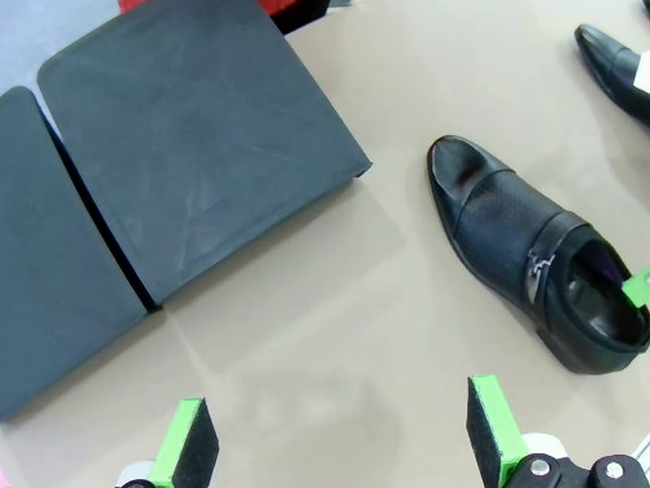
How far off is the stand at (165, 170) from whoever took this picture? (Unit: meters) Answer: 0.364
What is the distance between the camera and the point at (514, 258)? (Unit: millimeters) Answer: 372
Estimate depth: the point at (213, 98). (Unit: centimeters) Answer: 37.7
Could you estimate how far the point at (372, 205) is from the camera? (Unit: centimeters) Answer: 44.5
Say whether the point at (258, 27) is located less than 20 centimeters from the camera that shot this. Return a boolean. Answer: false
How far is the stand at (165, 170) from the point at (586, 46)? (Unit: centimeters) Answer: 51.9
